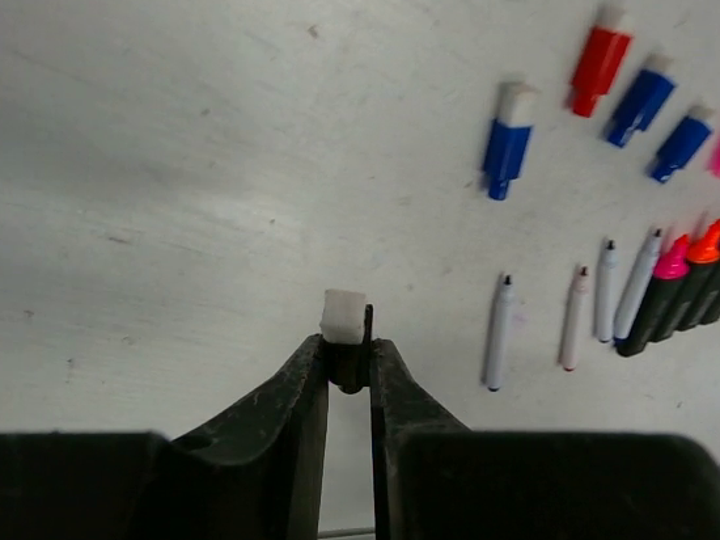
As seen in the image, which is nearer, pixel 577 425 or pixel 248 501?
pixel 248 501

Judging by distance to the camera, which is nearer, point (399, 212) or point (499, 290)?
point (399, 212)

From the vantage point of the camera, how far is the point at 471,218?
23.9 centimetres

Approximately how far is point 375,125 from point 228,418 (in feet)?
0.444

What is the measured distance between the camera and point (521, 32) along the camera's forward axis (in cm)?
19.7

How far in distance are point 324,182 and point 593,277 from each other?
7.58 inches

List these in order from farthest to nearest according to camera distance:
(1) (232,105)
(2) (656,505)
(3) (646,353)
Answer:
(3) (646,353)
(1) (232,105)
(2) (656,505)

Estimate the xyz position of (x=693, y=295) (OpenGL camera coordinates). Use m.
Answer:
(0.225, -0.017, -0.339)

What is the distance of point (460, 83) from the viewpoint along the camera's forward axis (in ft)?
0.650

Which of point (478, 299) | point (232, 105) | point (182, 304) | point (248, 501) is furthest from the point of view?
point (478, 299)

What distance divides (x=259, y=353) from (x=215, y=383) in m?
0.024

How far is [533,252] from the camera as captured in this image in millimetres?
270

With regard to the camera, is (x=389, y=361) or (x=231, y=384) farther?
(x=231, y=384)

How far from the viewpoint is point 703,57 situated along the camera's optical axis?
0.244 meters

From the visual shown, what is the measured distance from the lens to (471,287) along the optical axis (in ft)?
0.870

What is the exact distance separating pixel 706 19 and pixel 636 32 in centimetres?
4.1

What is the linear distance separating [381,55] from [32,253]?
134mm

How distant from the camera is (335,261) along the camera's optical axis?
0.723 feet

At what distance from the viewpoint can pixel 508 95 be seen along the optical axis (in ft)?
0.672

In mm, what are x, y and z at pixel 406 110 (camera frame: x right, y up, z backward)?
(18, 60, -195)

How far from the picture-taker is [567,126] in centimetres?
23.2

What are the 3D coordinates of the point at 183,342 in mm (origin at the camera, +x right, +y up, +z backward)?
(-72, -30, -211)

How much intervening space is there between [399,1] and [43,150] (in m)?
0.121
